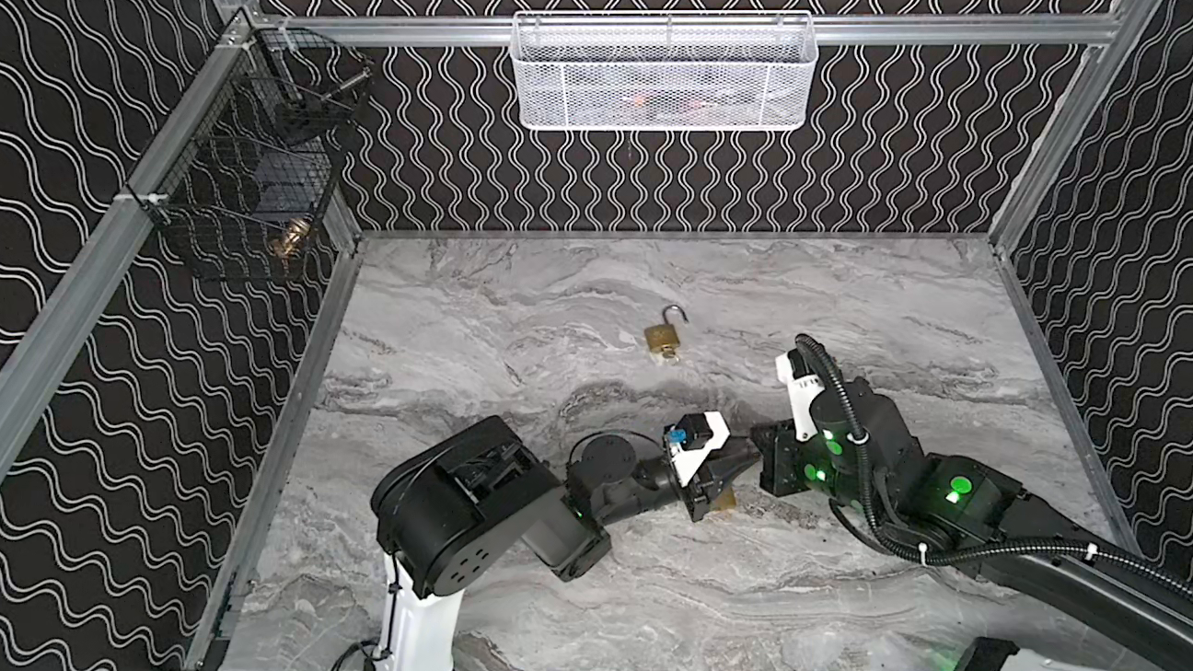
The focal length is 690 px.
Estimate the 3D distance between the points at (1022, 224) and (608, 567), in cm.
92.8
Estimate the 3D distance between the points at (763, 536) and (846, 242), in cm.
57.5
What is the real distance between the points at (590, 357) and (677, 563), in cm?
34.1
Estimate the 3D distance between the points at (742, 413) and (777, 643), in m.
0.310
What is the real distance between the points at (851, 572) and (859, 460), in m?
0.379
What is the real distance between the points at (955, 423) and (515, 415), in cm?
64.1
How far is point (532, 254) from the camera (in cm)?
121.5
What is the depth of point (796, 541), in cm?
89.4
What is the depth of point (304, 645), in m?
0.809
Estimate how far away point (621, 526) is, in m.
0.903
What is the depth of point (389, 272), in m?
1.182
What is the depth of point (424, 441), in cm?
97.9
